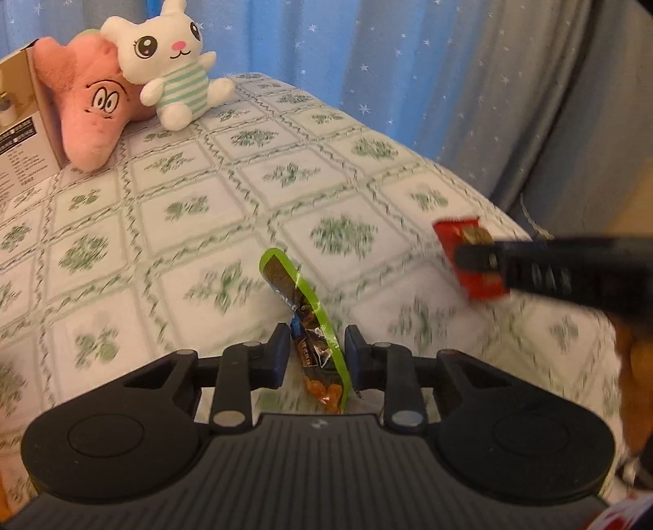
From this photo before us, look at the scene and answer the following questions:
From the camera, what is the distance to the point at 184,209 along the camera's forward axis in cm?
23.9

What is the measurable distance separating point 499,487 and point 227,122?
40.8cm

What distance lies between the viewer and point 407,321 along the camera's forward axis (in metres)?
0.191

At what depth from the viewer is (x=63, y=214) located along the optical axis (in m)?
0.227

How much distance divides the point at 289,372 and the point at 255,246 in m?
0.098

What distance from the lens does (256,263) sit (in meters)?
0.211

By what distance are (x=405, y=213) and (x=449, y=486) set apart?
0.241 meters

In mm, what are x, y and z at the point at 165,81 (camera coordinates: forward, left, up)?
(285, 183, 210)

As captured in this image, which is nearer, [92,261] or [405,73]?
[92,261]

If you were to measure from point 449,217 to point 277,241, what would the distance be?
0.519 ft

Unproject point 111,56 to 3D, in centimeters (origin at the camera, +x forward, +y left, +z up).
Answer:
(24.7, 25.6, 24.9)

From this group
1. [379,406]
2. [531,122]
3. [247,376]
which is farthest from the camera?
[531,122]

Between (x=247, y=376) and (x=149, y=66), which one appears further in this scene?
(x=149, y=66)

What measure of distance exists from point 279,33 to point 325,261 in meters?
0.572

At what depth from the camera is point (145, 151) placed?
11.79 inches

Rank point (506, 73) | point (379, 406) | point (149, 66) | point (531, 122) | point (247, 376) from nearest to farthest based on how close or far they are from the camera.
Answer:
point (247, 376)
point (379, 406)
point (149, 66)
point (506, 73)
point (531, 122)

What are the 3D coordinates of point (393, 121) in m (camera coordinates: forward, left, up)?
(0.732, -0.199, 0.360)

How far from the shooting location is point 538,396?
0.057m

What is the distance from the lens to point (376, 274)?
21.4 cm

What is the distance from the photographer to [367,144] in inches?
12.80

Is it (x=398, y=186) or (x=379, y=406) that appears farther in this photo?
(x=398, y=186)

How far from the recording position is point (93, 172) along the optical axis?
27.3cm

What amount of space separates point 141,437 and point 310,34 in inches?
28.17
